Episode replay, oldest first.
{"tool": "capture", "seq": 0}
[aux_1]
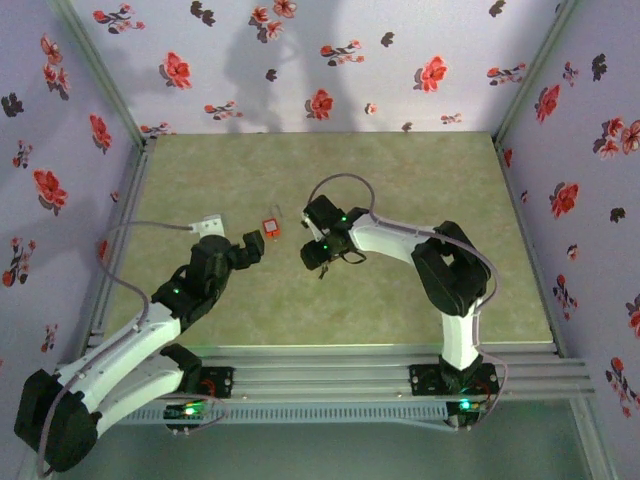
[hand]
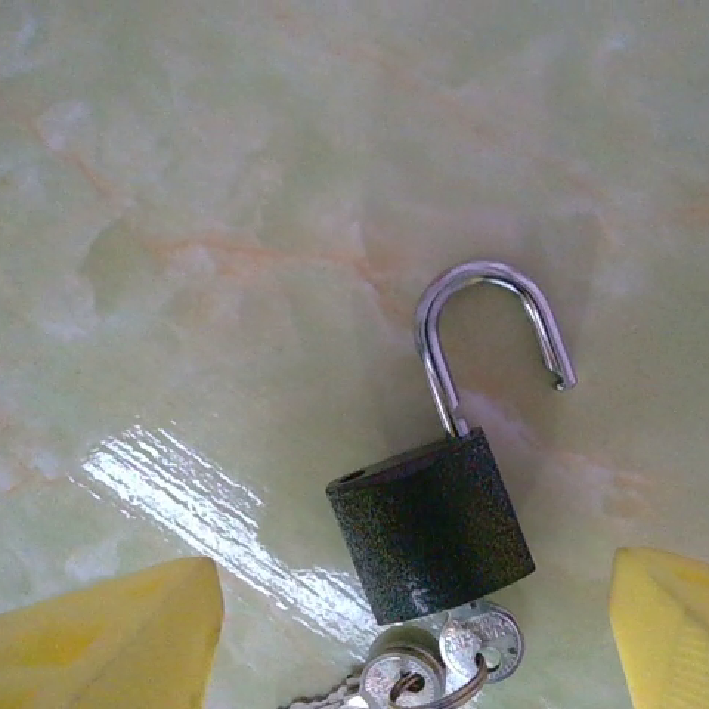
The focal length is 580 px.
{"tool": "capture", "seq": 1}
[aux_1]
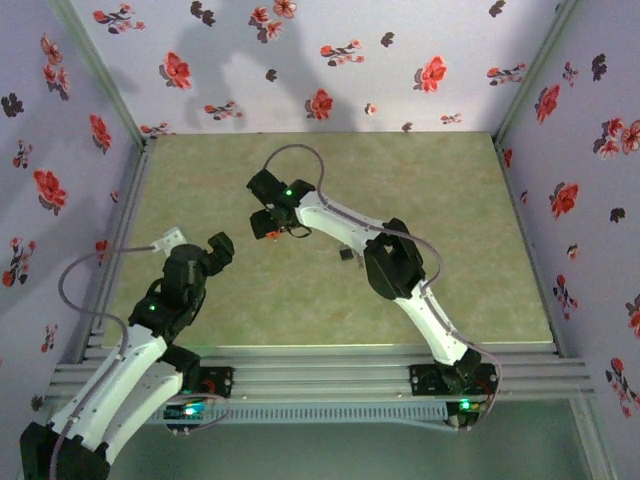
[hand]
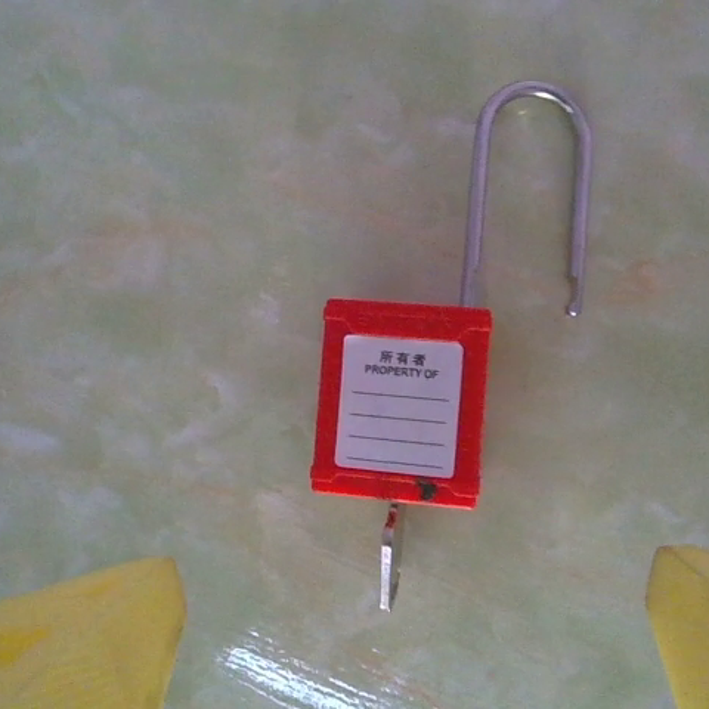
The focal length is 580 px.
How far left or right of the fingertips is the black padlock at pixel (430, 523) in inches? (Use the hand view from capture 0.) right by 0.1 inches
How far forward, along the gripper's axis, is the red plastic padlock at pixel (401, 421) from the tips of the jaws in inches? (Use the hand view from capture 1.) 1.7 inches
